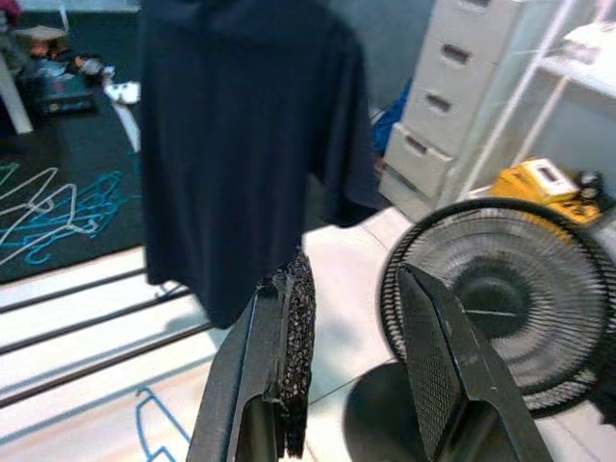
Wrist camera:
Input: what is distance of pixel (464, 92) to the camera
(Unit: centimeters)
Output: Around 110.0 centimeters.
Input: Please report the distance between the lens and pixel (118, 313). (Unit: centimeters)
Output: Around 80.8 centimeters.
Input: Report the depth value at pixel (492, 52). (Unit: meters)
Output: Around 1.009 meters.
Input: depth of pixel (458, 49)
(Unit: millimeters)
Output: Around 1085 millimeters.
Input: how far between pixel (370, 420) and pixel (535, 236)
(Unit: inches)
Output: Around 20.7 inches.
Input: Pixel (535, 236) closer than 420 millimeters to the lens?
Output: No.
